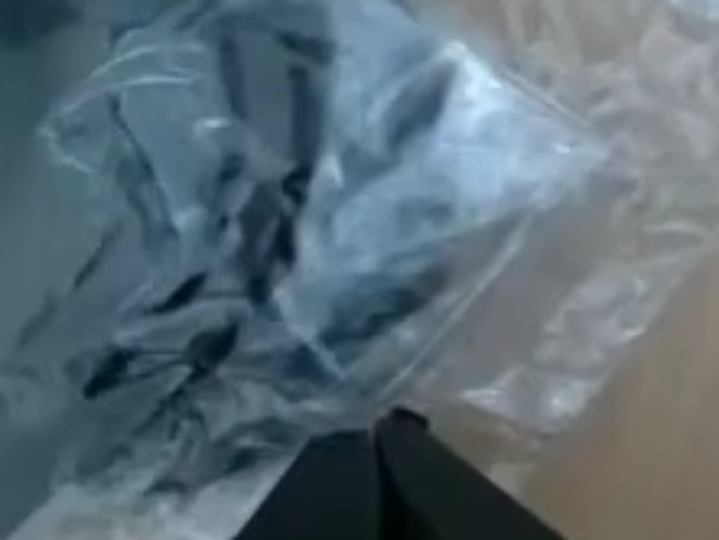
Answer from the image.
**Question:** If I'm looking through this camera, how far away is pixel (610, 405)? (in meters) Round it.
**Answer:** 0.11 m

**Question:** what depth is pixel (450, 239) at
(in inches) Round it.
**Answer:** 4 in

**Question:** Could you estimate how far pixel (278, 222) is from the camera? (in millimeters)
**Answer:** 109 mm

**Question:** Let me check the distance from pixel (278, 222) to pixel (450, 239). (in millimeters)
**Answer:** 18 mm

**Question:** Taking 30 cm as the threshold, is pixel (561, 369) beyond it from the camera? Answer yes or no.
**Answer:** no

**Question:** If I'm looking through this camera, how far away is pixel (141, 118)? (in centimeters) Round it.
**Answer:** 11 cm

